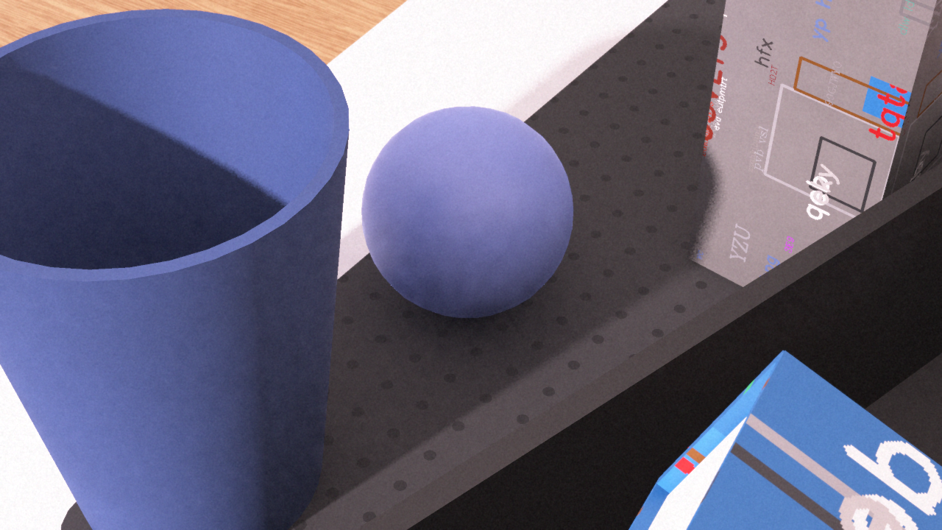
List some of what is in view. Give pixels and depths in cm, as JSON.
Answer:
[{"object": "ball", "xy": [467, 211], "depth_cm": 34.2}]

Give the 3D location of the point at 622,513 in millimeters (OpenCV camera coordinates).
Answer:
(32, 53, 293)

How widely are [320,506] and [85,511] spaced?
0.181ft

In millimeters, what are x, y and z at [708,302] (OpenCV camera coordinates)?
(66, 10, 386)

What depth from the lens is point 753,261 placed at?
0.381 metres

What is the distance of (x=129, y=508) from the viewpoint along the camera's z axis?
0.302 metres

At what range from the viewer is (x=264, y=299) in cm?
26.1

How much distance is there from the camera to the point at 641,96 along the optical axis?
1.497 feet

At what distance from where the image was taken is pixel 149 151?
31.9 cm

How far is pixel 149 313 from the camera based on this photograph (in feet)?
0.815

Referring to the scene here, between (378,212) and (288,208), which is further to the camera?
(378,212)

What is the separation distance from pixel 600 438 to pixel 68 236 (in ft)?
0.443

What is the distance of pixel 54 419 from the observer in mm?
282

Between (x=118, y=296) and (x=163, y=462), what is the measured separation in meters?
0.055

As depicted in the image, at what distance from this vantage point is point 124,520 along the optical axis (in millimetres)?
307

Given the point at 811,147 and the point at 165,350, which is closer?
the point at 165,350

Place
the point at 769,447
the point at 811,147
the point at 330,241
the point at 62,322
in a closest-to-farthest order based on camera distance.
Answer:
the point at 769,447, the point at 62,322, the point at 330,241, the point at 811,147

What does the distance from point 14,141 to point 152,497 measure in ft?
0.270
